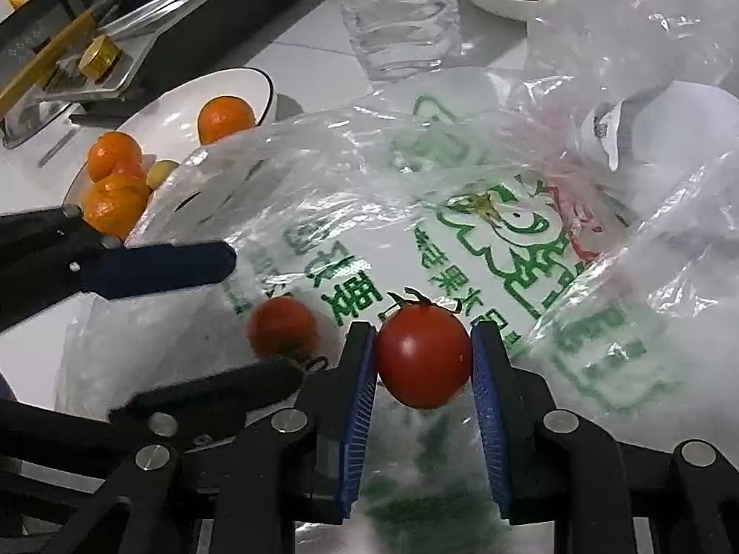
> Give me the width of the small red tomato located at x=422, y=346, please. Use metres.
0.026 metres, roughly.
> Checking: how far is the round white plate located at x=165, y=124 from my camera right now? Use metres.
It's 0.319 metres away.
